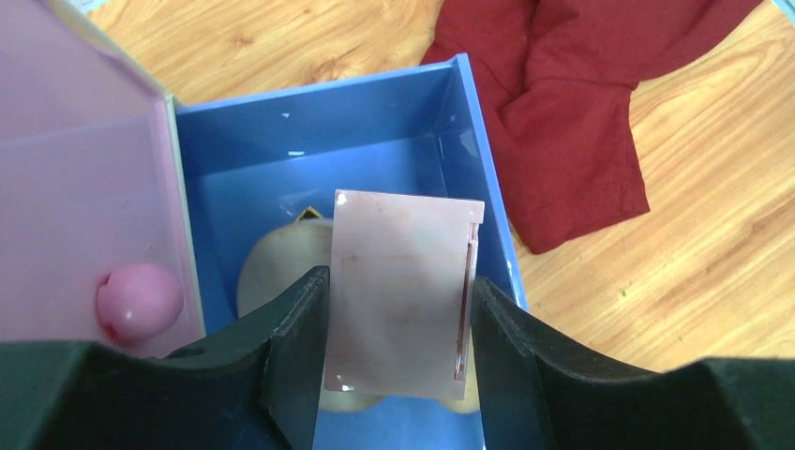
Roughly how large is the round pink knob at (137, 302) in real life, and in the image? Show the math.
Real size ≈ 1.9 cm
Edges: (114, 270), (160, 334)
Size in pixels = √((160 − 114)² + (334 − 270)²) = 79 px
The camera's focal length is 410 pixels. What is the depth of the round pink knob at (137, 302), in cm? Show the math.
Depth = focal length × real size / size in pixels = 410 × 1.9 / 79 = 9.9 cm
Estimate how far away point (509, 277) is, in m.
0.15
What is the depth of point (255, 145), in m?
0.19
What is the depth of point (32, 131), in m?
0.08
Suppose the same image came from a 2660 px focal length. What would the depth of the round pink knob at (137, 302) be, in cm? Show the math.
Depth = focal length × real size / size in pixels = 2660 × 1.9 / 79 = 64.0 cm
